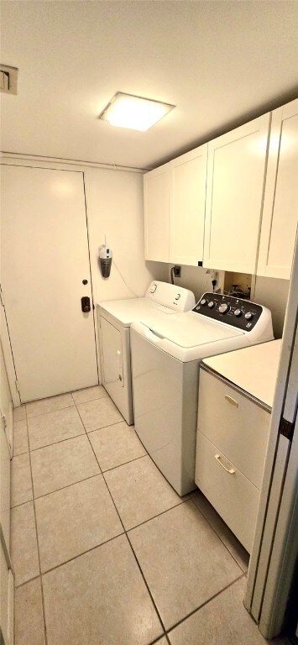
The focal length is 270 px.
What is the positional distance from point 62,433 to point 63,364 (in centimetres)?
69

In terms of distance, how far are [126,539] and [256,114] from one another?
7.85ft

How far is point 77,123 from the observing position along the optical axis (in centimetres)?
155

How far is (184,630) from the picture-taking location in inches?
41.8

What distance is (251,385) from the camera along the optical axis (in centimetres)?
114

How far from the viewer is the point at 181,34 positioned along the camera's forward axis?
91 centimetres

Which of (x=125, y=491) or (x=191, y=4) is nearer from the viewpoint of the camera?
(x=191, y=4)

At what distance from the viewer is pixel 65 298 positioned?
8.29 feet

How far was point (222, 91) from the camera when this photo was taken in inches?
49.0

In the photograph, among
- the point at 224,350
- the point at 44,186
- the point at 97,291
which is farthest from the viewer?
the point at 97,291

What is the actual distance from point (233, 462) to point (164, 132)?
74.8 inches

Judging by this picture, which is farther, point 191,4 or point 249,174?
point 249,174

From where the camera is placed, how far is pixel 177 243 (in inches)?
83.4

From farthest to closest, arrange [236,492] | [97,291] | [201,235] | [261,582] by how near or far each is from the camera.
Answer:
[97,291]
[201,235]
[236,492]
[261,582]

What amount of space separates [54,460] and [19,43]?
221 cm

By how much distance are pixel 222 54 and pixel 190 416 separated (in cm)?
157

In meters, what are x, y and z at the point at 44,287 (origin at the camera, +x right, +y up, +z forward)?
(-0.94, 0.31, 2.42)

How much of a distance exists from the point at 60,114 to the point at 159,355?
4.65ft

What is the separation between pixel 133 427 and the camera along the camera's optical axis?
2248mm

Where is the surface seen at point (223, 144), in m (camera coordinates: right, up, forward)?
(0.43, 1.02, 1.54)

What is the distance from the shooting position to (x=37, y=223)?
2.27 m

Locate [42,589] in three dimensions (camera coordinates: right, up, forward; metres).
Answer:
(-0.48, -1.19, 1.20)

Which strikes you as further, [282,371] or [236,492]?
[236,492]
